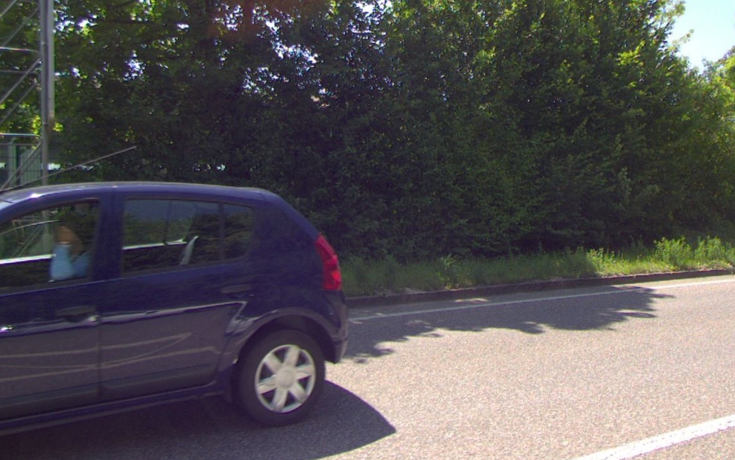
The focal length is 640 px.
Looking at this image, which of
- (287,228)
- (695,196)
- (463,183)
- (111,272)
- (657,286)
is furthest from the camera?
(695,196)

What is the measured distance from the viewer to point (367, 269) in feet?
14.7

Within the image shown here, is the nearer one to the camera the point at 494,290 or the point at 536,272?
the point at 494,290

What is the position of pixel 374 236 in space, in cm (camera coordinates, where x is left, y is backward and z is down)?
(-5, -458, 4)

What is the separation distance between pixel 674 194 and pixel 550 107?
5992 mm

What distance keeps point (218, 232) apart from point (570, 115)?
12.6m

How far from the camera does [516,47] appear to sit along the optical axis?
14.3 meters

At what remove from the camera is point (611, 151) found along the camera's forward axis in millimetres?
15149

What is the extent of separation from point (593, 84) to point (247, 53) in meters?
8.49

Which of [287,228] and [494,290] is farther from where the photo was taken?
[494,290]

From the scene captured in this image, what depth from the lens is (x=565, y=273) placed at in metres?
10.3

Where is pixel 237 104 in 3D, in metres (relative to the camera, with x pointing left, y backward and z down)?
(2.39, -11.60, -2.22)

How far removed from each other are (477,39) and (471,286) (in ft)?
23.7

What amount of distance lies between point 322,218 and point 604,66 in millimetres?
12884

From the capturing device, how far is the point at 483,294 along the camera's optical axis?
8445 millimetres

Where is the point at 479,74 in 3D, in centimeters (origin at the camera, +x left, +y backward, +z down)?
(-237, -1348, -316)

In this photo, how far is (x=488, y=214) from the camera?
1330cm

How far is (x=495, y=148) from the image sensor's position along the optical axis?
1375cm

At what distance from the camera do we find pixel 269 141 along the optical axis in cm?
1168

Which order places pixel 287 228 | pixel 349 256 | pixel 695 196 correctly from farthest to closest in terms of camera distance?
pixel 695 196, pixel 287 228, pixel 349 256

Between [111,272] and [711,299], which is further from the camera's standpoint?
[711,299]

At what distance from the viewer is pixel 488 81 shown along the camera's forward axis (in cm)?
1418

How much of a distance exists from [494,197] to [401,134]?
236cm
